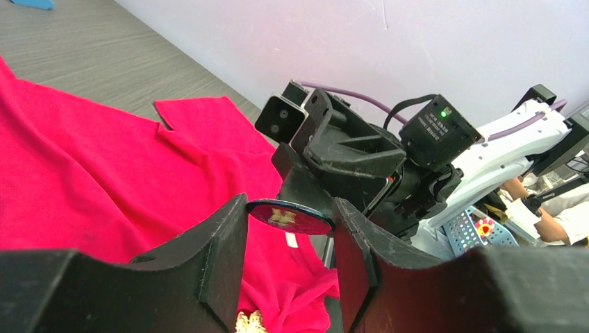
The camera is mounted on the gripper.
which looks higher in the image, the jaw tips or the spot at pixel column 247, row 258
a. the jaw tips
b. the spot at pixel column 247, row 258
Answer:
a
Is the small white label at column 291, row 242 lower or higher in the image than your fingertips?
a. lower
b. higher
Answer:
a
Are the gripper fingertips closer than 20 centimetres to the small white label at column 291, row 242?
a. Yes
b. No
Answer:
b
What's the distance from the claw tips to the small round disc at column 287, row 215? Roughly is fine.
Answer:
1 centimetre
